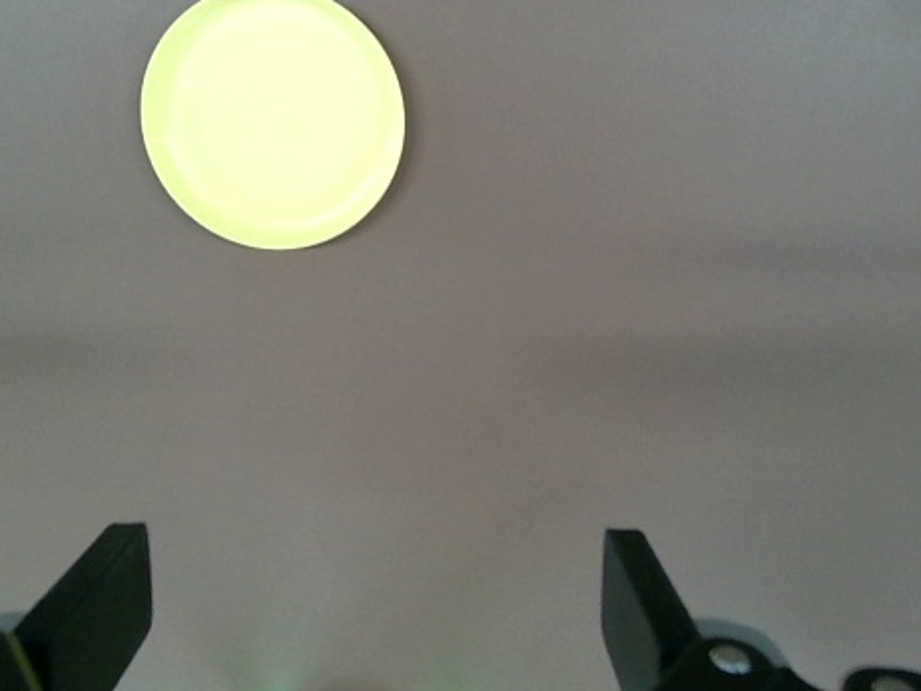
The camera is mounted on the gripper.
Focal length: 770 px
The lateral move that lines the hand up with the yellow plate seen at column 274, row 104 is 0.101 m left.
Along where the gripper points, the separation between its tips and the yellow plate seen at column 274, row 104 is 0.408 m.
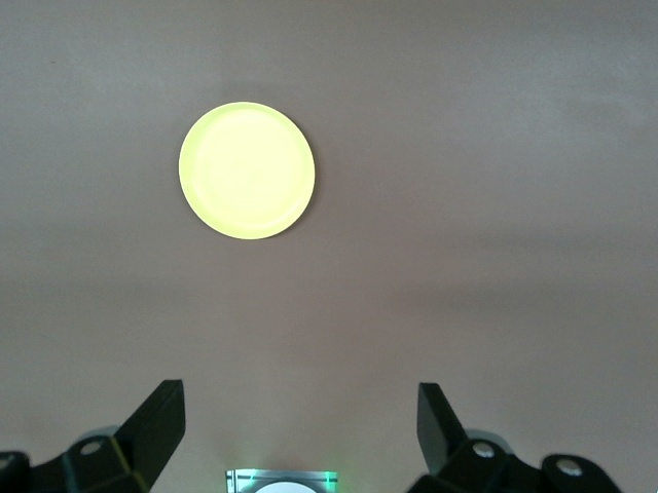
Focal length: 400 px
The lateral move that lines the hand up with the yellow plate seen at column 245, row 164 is 0.106 m left.
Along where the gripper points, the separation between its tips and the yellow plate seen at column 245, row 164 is 0.409 m.
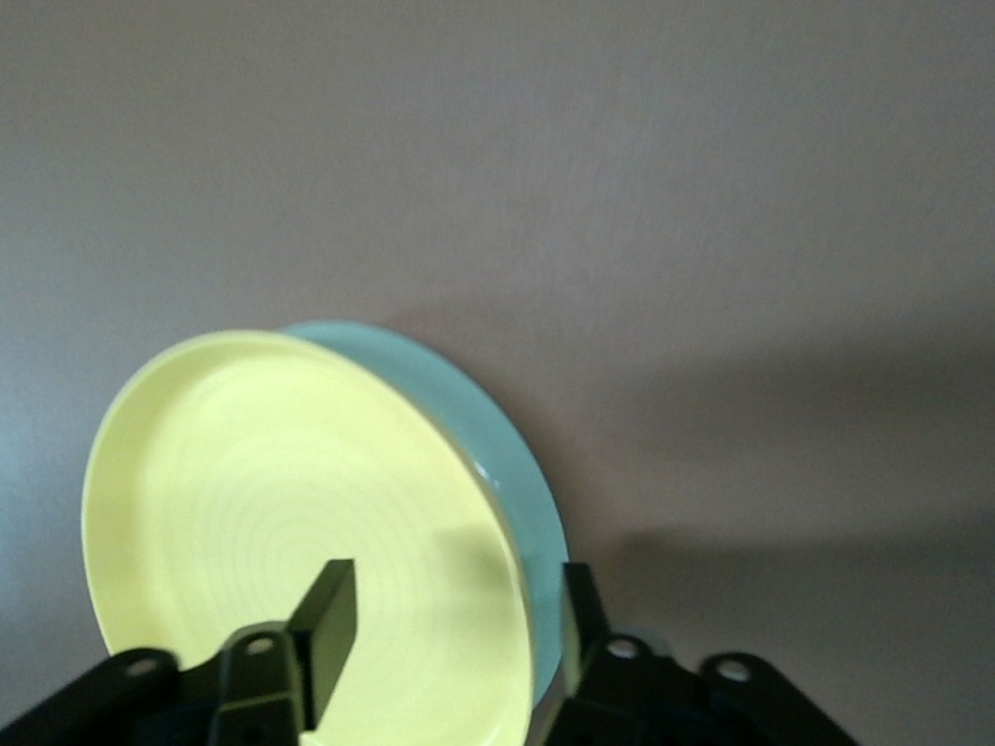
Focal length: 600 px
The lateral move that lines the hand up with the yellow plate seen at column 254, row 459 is 0.084 m left.
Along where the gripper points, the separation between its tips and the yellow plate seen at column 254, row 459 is 0.072 m.
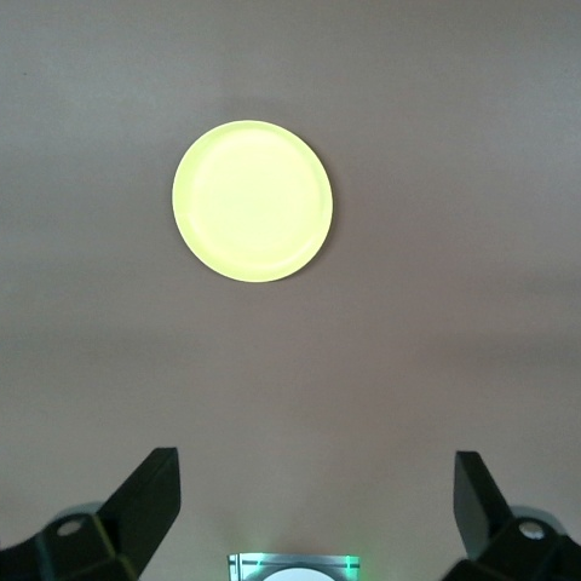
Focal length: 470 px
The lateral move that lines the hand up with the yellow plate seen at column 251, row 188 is 0.105 m left.
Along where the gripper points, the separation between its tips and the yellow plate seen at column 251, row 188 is 0.408 m.
